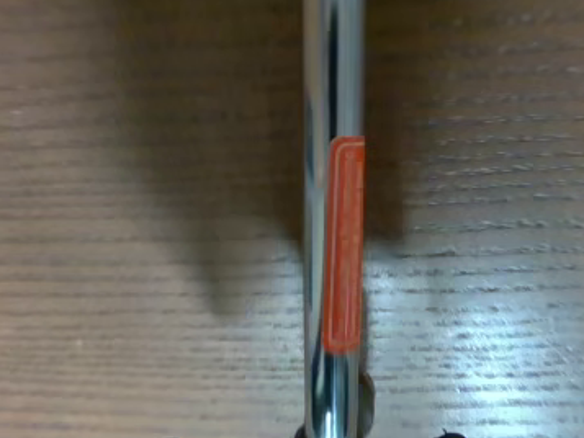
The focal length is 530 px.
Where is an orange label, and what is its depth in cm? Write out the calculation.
Location: (344, 275)
Edge pixels: (340, 352), (349, 138)
Span in the image = √((349 − 340)² + (352 − 138)²) = 214 px
Real span ≈ 3.5 cm
Depth = focal length × real span / span in the image = 530 × 3.5 / 214 = 8.7 cm
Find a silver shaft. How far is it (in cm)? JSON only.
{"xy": [326, 12], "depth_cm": 7.5}
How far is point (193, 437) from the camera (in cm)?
14.4
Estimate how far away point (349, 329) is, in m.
0.088
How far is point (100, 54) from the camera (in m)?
0.102
